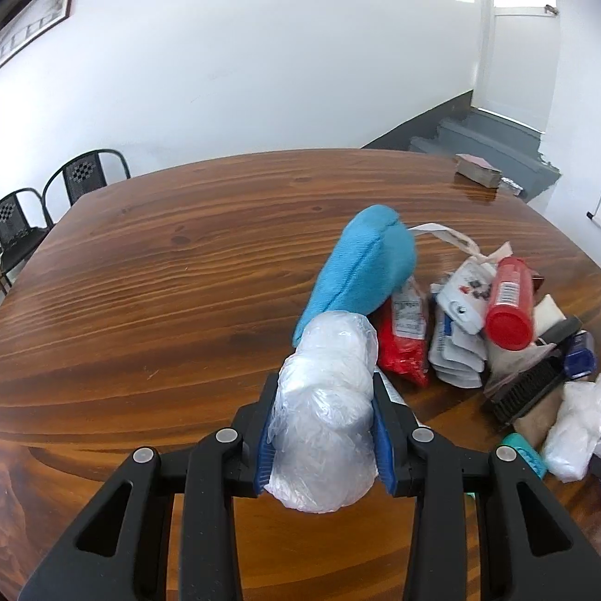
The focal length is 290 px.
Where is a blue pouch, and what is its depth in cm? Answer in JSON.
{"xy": [371, 261], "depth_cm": 13.4}
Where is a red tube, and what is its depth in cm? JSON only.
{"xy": [509, 324], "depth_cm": 13.9}
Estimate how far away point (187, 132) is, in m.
1.316
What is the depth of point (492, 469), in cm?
6.0
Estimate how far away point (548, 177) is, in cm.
97.1
